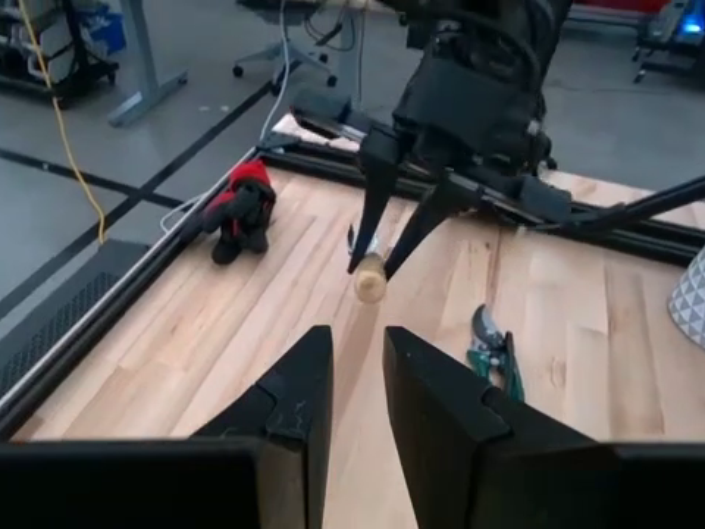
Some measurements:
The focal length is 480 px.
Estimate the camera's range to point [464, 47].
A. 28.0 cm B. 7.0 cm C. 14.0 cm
A
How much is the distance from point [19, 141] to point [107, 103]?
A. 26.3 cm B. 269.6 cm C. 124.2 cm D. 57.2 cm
D
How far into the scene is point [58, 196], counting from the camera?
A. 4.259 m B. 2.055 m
B
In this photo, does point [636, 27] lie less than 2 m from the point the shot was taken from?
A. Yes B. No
B
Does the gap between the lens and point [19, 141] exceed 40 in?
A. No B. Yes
B
